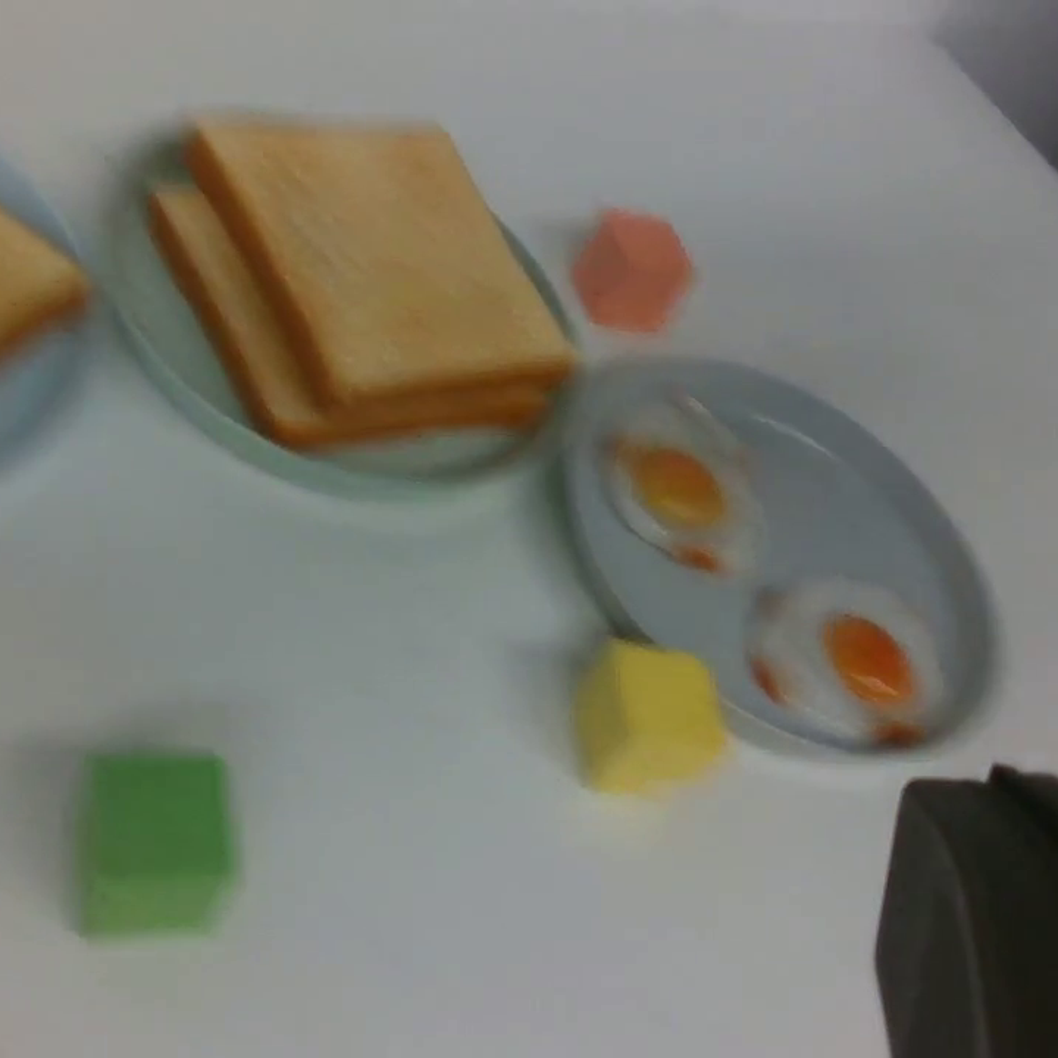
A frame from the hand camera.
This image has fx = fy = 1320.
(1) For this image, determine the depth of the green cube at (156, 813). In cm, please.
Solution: Approximately 32.9 cm
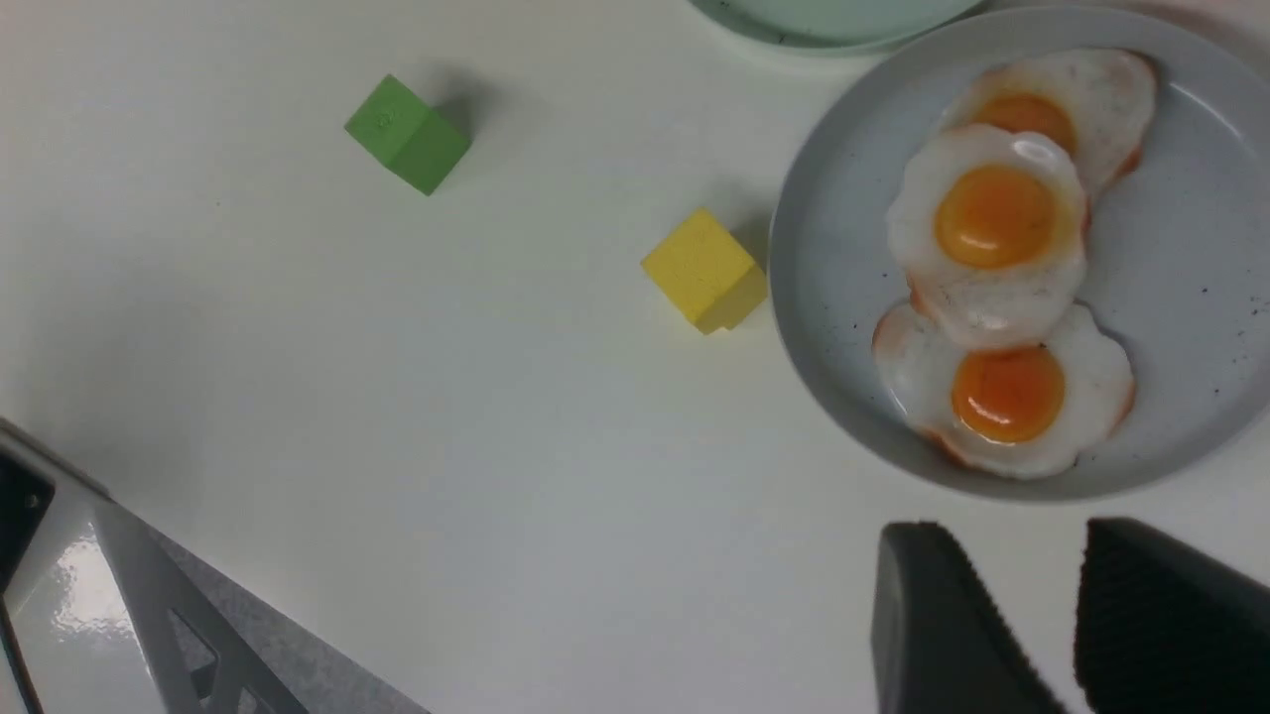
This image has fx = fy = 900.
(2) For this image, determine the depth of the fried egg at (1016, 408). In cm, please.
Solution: Approximately 31.8 cm
